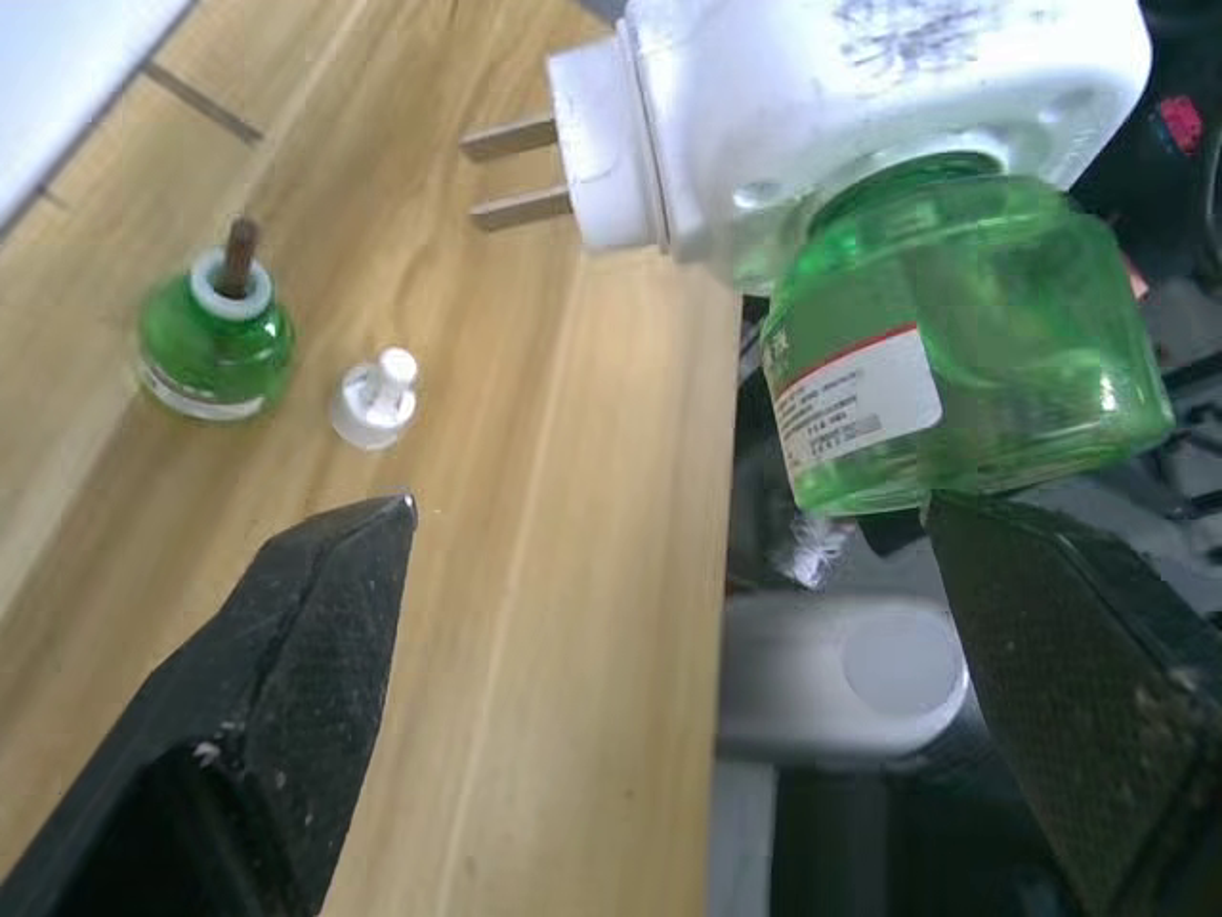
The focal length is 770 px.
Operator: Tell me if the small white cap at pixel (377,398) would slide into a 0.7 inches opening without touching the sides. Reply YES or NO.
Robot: NO
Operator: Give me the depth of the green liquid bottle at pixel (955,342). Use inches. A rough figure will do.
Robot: 3 inches
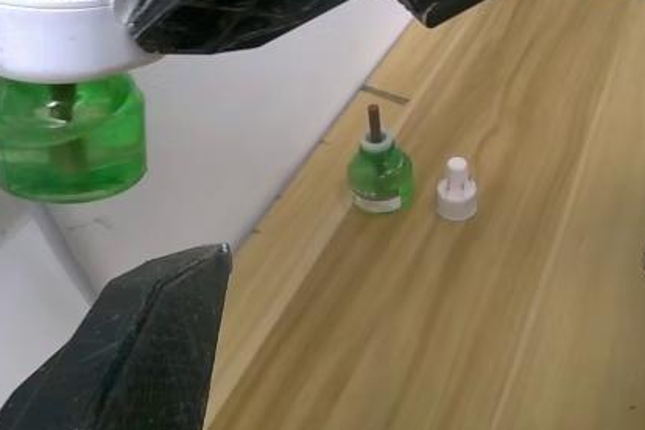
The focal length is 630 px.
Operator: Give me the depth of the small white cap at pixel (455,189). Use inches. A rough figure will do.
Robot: 16 inches
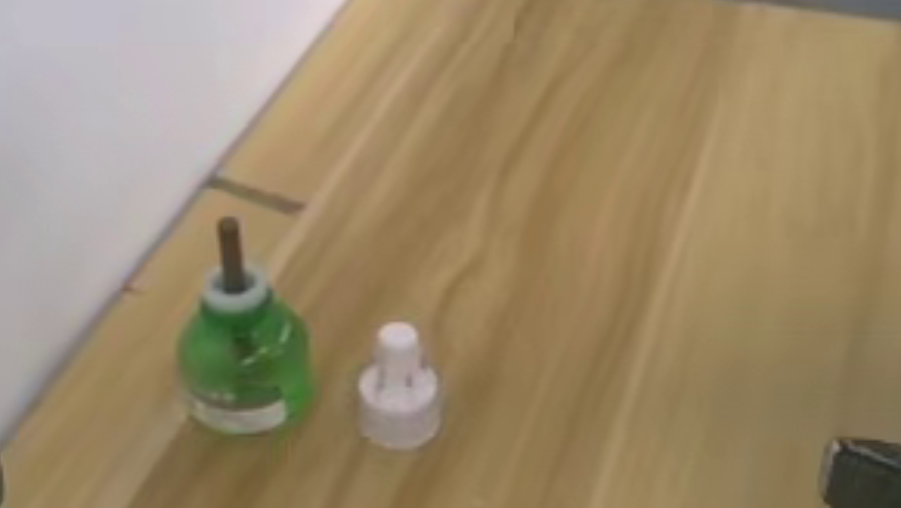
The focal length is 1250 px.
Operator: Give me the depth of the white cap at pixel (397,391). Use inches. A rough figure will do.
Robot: 16 inches
